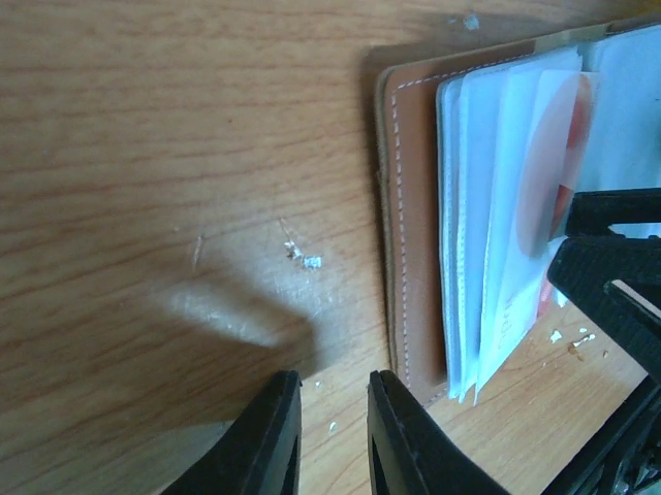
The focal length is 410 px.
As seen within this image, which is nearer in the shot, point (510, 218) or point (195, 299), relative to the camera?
point (195, 299)

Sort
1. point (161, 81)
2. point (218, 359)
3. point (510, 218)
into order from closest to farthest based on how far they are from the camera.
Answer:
point (161, 81) < point (218, 359) < point (510, 218)

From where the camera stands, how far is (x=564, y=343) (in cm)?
20.3

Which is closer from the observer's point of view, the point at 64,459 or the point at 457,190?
the point at 64,459

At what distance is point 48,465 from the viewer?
0.068m

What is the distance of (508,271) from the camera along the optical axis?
0.388ft

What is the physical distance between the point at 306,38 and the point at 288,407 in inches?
2.79

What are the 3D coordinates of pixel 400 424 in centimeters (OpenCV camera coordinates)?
(1.2, 2.9, 6.7)

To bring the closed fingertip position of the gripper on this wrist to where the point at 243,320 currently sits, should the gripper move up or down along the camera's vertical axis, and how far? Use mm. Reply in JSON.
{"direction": "up", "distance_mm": 20}

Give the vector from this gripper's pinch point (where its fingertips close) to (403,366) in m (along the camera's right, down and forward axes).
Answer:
(0.021, 0.000, 0.023)

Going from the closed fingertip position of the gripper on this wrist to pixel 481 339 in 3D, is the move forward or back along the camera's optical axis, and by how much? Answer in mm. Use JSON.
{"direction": "forward", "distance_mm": 25}

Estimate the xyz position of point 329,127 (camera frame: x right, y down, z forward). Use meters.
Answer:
(0.001, -0.025, 0.084)

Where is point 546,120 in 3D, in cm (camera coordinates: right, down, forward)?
(5.9, -3.5, 10.7)

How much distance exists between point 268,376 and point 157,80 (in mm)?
64

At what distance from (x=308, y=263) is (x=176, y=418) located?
1.64 inches

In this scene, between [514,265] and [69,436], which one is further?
[514,265]

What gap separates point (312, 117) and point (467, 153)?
36 mm

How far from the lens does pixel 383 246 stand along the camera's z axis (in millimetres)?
104

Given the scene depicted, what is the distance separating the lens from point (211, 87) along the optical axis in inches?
2.67

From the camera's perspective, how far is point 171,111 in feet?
0.214

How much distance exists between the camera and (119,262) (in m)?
0.067

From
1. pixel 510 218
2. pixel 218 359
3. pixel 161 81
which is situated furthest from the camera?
pixel 510 218

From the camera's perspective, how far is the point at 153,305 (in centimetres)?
7.2

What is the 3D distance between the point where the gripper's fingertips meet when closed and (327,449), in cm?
2.8

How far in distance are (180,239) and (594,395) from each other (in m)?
0.297

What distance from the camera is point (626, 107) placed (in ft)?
0.462

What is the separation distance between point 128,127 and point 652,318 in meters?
0.138
